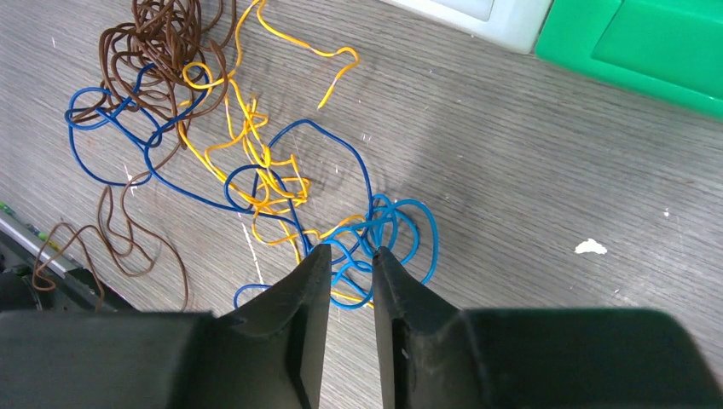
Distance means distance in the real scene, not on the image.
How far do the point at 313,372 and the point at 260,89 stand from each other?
0.159 meters

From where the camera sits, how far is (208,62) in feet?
0.690

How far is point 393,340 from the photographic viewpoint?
63 mm

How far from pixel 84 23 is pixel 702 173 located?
13.78 inches

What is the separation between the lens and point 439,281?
17.6 centimetres

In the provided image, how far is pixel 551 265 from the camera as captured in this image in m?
0.153

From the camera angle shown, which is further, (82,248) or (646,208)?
(82,248)

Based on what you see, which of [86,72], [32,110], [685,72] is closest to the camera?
[685,72]

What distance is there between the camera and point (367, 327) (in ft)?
0.650

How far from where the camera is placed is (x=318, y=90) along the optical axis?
0.604 feet

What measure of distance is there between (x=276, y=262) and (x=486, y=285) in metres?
0.117

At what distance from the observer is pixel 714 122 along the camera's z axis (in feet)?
0.403

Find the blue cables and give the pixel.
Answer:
[379, 223]

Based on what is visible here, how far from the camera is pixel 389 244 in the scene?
18.2 cm

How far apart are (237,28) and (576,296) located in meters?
0.208

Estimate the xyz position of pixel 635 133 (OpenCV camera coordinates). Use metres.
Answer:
(0.101, -0.028, 0.132)

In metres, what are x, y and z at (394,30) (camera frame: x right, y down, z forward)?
(0.016, -0.079, 0.162)

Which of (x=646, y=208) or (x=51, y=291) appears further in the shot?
(x=51, y=291)
